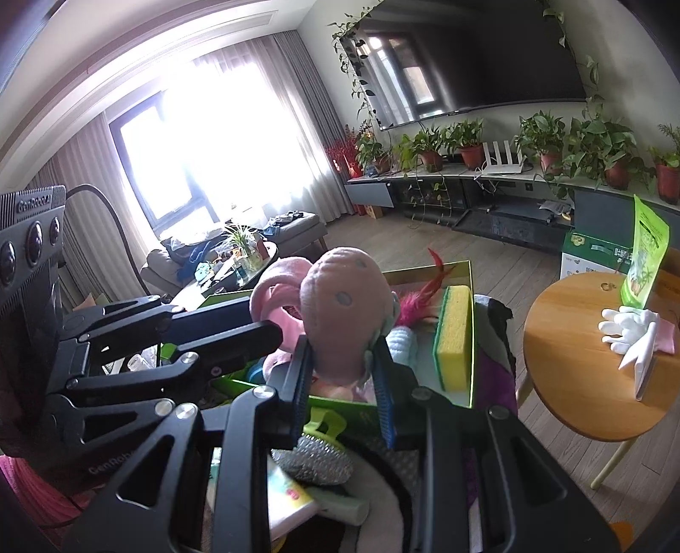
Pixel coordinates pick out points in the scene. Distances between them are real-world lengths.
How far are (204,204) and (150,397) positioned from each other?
2730 millimetres

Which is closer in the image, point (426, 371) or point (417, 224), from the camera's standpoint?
point (426, 371)

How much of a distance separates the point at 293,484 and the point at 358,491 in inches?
2.36

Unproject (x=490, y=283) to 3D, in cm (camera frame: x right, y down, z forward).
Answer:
(70.3, 3.0, 109.5)

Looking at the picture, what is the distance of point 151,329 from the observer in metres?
0.112

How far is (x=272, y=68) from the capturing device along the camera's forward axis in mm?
2019

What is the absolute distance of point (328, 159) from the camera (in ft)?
8.237

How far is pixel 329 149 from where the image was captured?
7.897 feet

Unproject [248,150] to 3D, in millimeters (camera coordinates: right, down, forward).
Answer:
(-942, -1284, 2304)

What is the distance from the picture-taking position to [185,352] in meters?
0.093

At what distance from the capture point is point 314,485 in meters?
0.185

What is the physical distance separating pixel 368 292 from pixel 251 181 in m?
2.677

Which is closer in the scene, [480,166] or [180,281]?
[480,166]

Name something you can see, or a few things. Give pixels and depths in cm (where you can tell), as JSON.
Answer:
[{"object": "pink plush toy", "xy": [340, 311], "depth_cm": 10.8}, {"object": "upright green pouch", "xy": [646, 260]}, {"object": "round wooden table", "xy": [565, 361]}, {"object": "white glove", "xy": [624, 332]}]

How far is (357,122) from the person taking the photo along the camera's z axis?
214.5 centimetres

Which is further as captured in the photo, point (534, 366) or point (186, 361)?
point (534, 366)

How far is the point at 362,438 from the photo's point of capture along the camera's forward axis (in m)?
0.229

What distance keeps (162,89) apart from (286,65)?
4.438ft
